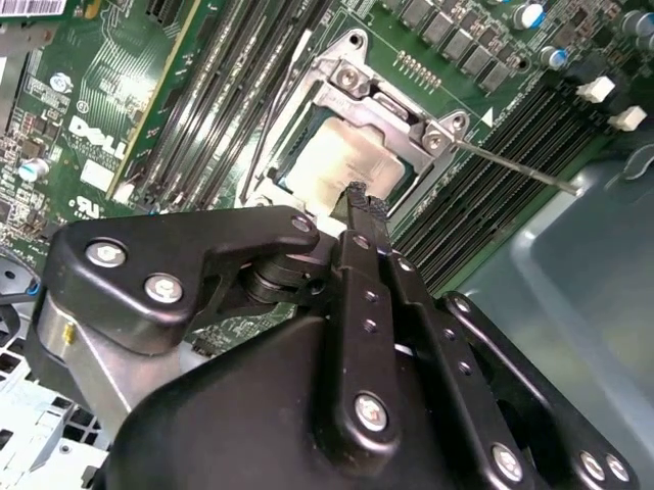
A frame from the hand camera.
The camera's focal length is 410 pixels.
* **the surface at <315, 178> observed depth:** 181 mm
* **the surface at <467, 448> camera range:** 66 mm
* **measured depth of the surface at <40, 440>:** 217 mm
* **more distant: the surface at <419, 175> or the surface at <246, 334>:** the surface at <246, 334>
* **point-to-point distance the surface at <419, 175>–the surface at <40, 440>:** 243 mm
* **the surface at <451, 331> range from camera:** 96 mm
